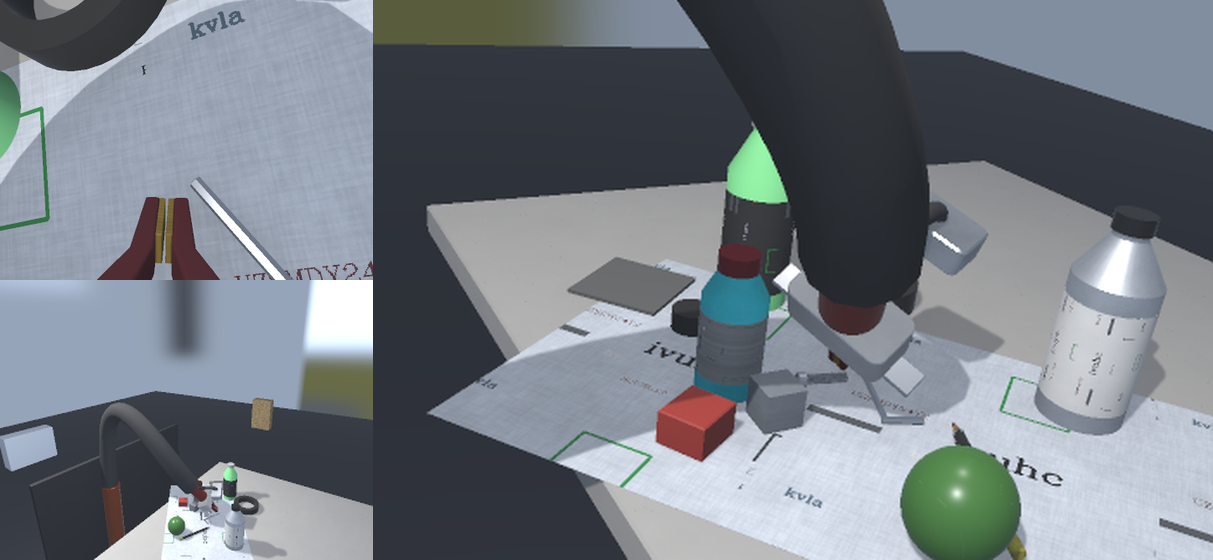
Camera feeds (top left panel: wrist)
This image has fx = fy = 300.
i need the depth for the hex key near (x=245, y=238)
In mm, please. Tell me briefly. Close to 109 mm.
What is the distance between the camera and point (x=157, y=105) (mm)? Answer in a sentence. Its depth is about 137 mm.
What is the distance between the camera and point (x=359, y=92) (mm)? Answer in a sentence. It's about 111 mm away.
dist the hex key near (x=245, y=238) to point (x=279, y=12) (mm)? Tell me briefly. About 93 mm.
